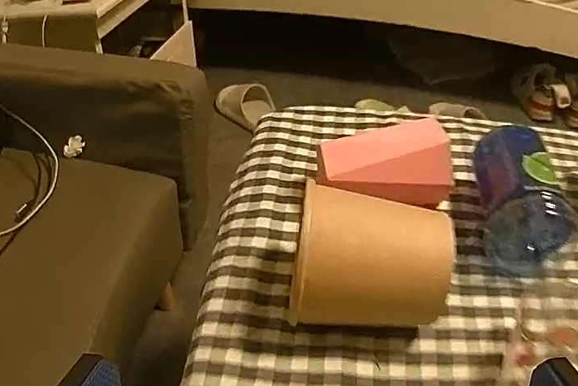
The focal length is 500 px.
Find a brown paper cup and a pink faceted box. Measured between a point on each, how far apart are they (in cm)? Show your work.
Brown paper cup: pixel (375, 262), depth ≈ 27.0 cm
Pink faceted box: pixel (403, 162), depth ≈ 36.2 cm
Gap across the image ≈ 7.1 cm
Depth gap = 36.2 − 27.0 = 9.2 cm
Straight-line distance = √(gap across the image² + depth gap²) = √(7.1² + 9.2²) = 11.6 cm
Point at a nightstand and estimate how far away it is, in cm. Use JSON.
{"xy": [46, 23], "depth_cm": 83.4}
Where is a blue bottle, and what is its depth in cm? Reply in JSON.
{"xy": [528, 214], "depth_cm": 32.1}
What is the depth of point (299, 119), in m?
0.48
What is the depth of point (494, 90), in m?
1.56
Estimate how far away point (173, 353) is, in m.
0.86
